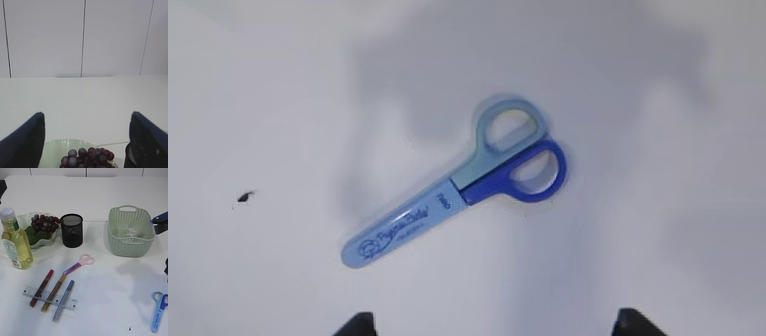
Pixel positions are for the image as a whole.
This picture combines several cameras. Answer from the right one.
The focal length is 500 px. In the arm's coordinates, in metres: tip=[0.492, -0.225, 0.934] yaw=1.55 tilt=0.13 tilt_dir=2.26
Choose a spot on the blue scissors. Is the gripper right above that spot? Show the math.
Blue scissors: at (455, 192)
Where the gripper would land: (462, 179)
Gap right in the picture: about -0.003 m
Gap up in the picture: about -0.006 m
Picture right, in the arm's axes = (cos(yaw), sin(yaw)) = (cos(1.55), sin(1.55)) = (0.021, 1.000)
Picture up, in the arm's axes = (-sin(yaw), cos(yaw)) = (-1.000, 0.021)
Move = gap right * picture right + gap up * picture up = -0.003 * (0.021, 1.000) + (-0.006) * (-1.000, 0.021) = (0.006, -0.003) m
Goal = tip + move = (0.492, -0.225) + (0.006, -0.003) = (0.498, -0.228) m
Distance to move = sqrt(0.006^2 + (-0.003)^2) = 0.007 m
Lined up (within 0.02 m)? 0.007 < 0.02, so yes
